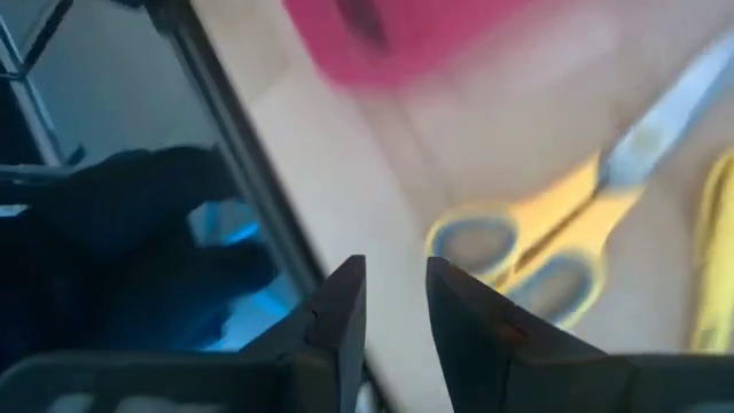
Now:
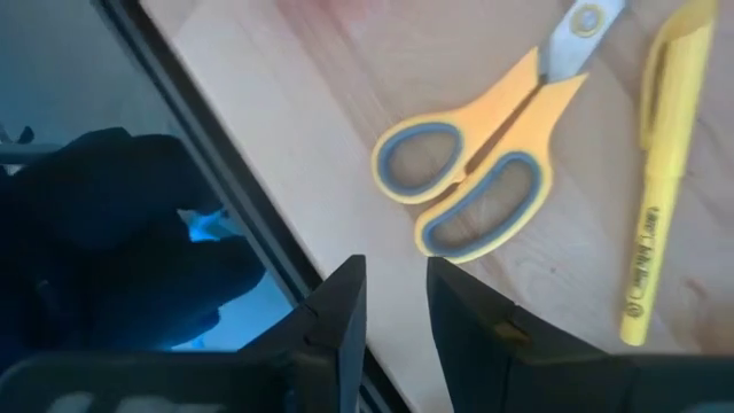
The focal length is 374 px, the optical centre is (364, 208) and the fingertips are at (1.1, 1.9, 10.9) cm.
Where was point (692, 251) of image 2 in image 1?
out of view
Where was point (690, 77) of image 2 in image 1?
out of view
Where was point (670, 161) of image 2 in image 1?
[727, 279]
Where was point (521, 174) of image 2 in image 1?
[570, 277]
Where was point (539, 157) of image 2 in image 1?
[593, 260]
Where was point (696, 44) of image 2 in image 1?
out of view
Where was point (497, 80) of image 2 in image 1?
[555, 182]
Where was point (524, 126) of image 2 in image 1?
[580, 228]
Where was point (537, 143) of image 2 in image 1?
[592, 245]
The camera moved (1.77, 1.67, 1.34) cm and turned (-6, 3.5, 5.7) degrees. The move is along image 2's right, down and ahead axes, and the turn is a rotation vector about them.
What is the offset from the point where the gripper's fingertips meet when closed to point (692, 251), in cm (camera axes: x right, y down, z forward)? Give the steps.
Match in image 1: out of view, so can't triangulate
Depth by eye ≈ 14.6 cm
Right of the camera ≈ 13.0 cm
Down from the camera ≈ 1.7 cm
From the fingertips = (right, down, depth) - fingertips = (13.0, 1.7, 14.6) - (1.1, 1.9, 10.9) = (11.9, -0.2, 3.7) cm
Between the fingers? no
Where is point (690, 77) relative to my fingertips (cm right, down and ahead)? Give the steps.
Match in image 1: out of view, so can't triangulate
Depth by eye ≈ 12.7 cm
Right of the camera = (x - centre x) * depth / focal length = (690 - 364) * 12.7 / 374 = 11.1 cm
Down from the camera = (y - centre y) * depth / focal length = (77 - 208) * 12.7 / 374 = -4.4 cm
From the fingertips = (right, down, depth) - fingertips = (11.1, -4.4, 12.7) - (1.1, 1.9, 10.9) = (10.0, -6.3, 1.8) cm
Between the fingers? no
